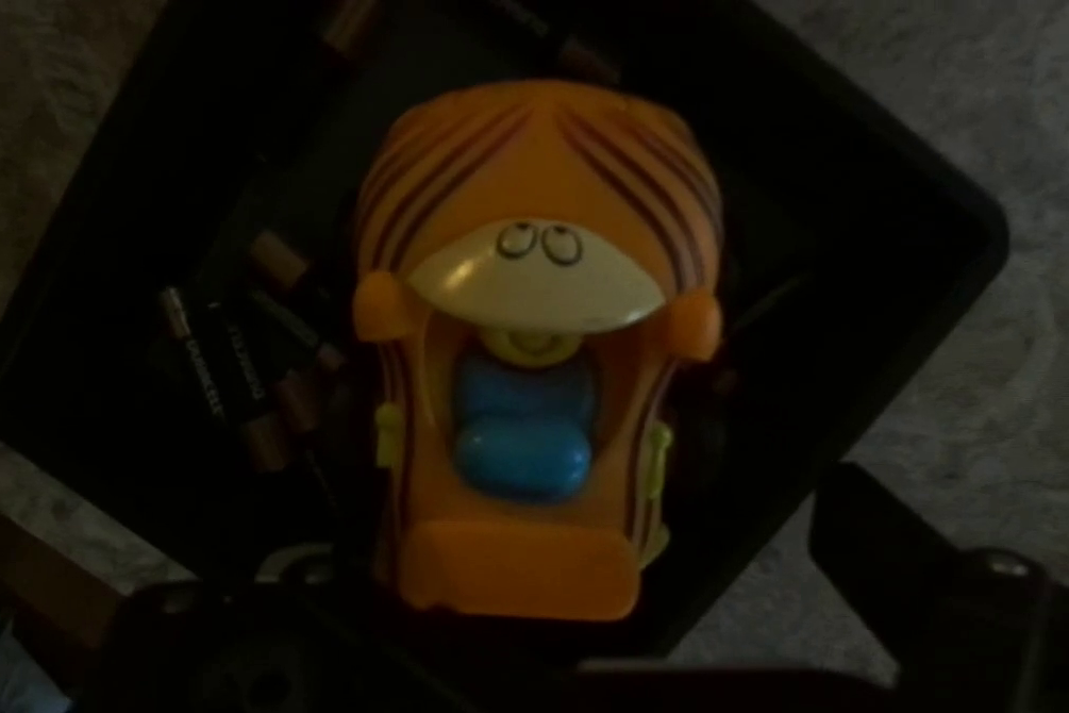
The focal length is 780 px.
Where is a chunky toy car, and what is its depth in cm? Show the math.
Position in the image: (540, 211)
Endpoints: (537, 81), (537, 616)
Apparent size = 616 − 81 = 535 px
Real size ≈ 11.1 cm
Depth = focal length × real size ÷ apparent size = 780 × 11.1 ÷ 535 = 16.2 cm
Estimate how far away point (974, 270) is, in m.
0.163
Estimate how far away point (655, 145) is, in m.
0.162
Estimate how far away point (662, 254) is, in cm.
15.4
